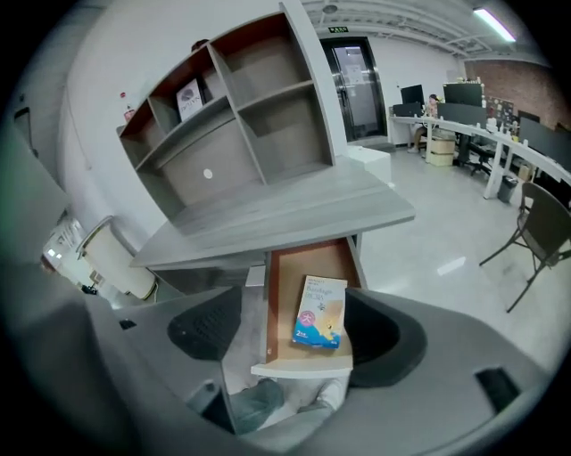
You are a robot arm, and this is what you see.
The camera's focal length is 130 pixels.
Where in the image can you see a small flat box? (320, 313)
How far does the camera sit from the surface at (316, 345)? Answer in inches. Approx. 7.9 in
